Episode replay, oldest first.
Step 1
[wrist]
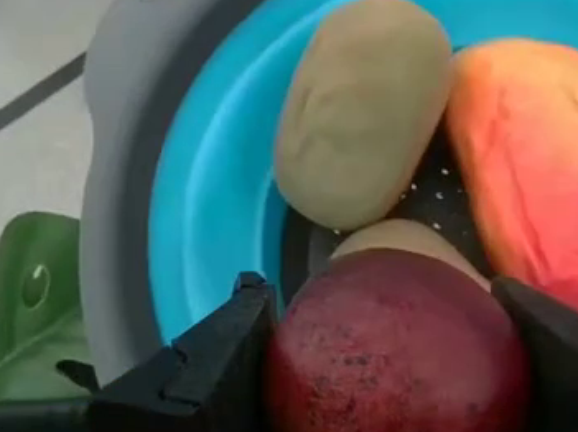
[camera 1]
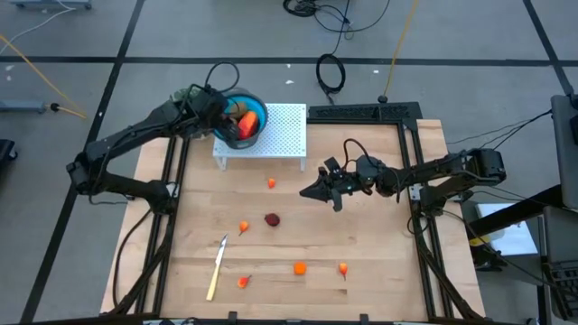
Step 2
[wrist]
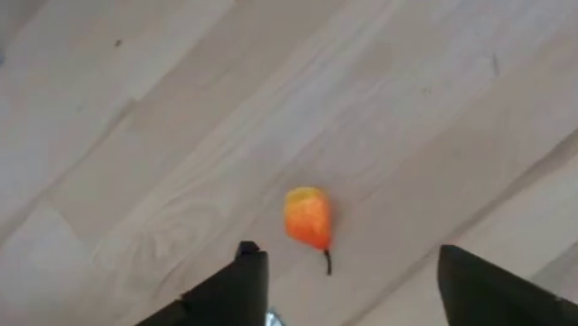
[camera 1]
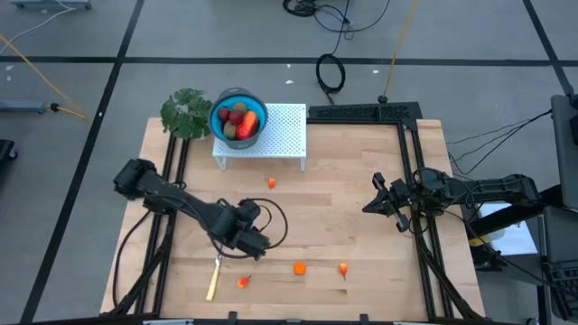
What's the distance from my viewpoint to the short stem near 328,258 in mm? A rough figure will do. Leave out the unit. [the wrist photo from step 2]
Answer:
240
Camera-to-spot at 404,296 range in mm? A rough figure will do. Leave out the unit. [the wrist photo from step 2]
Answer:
232
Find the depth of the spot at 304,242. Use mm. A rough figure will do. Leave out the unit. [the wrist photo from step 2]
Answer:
230
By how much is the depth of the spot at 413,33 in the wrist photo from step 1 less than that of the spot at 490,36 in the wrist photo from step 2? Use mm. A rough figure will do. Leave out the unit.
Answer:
78
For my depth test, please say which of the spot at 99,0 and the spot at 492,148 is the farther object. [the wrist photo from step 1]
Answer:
spot at 99,0
